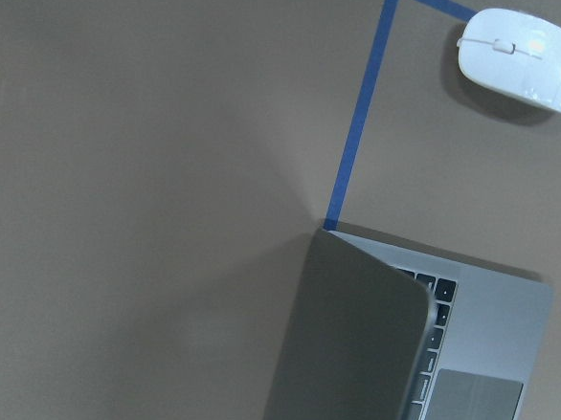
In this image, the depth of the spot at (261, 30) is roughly 29.8cm.
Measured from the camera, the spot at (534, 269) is 36.7cm away.
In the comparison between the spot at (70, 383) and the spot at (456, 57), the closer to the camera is the spot at (70, 383).
